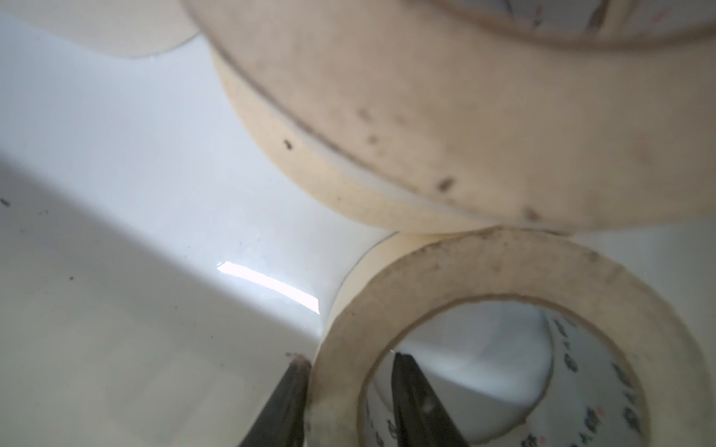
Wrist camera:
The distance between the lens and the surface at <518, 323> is 111mm.
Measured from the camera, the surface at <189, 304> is 117mm away.
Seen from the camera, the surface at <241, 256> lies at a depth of 113mm.
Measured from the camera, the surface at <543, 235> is 67mm away.
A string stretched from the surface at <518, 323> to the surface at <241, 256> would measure 122mm.
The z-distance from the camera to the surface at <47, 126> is 109mm.
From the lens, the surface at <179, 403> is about 102mm away.
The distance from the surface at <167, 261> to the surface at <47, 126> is 74mm.
